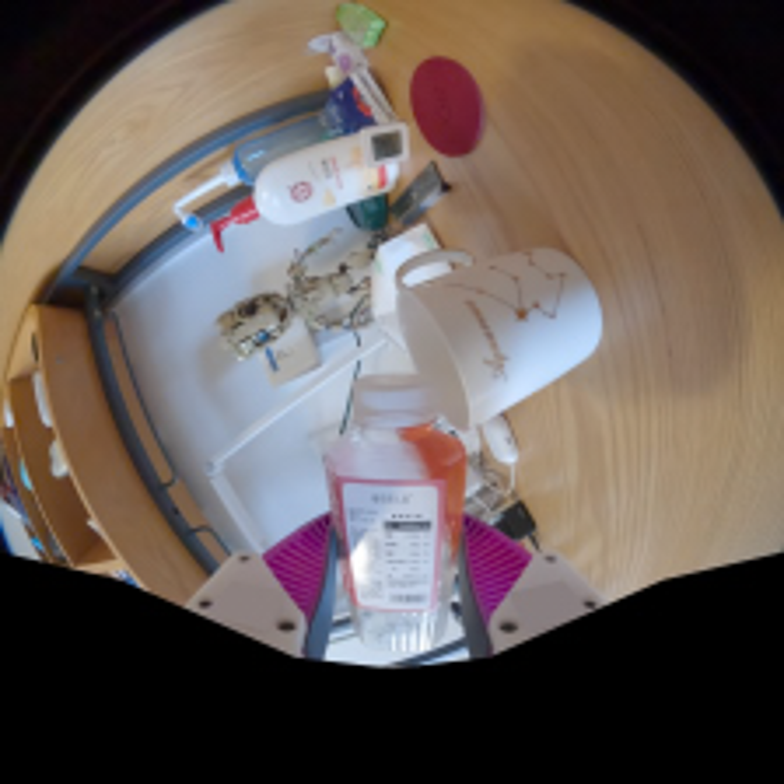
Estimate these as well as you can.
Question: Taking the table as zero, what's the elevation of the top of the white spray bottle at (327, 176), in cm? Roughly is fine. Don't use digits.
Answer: Fifteen centimetres

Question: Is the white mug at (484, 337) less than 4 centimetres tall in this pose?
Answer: No

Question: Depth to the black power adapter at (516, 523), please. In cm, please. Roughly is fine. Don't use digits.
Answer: Thirty-four centimetres

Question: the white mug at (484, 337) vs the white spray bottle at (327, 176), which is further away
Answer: The white spray bottle

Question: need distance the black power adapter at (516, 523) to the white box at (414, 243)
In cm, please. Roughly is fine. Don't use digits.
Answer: Thirty-four centimetres

